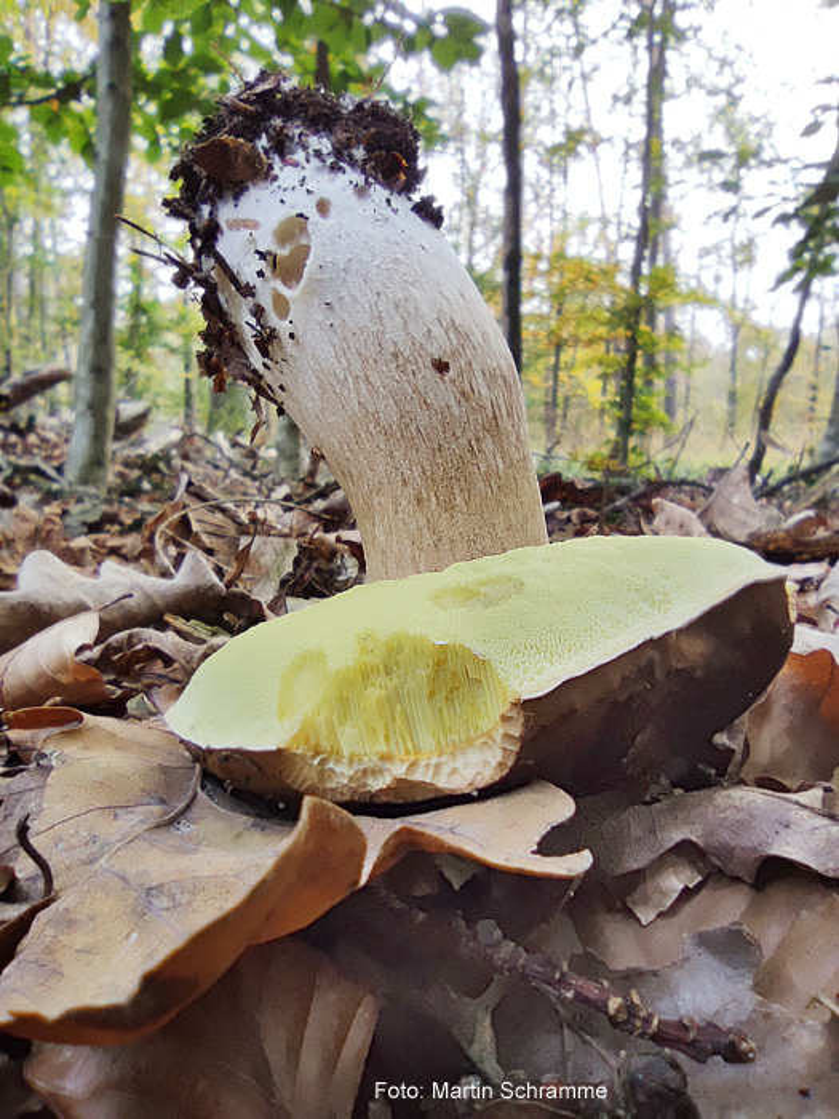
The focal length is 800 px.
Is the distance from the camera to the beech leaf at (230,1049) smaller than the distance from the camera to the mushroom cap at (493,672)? yes
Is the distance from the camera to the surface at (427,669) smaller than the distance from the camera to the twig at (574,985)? no
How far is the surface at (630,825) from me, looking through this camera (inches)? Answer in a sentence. The surface at (630,825) is at a depth of 5.6 in.
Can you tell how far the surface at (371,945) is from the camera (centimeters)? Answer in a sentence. In this image, the depth of the surface at (371,945) is roughly 12.3 cm.
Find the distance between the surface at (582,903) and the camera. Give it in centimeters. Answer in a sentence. Measured from the camera, the surface at (582,903) is 13.2 cm away.
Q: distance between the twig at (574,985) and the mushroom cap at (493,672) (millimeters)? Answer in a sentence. The distance separating the twig at (574,985) and the mushroom cap at (493,672) is roughly 47 mm.
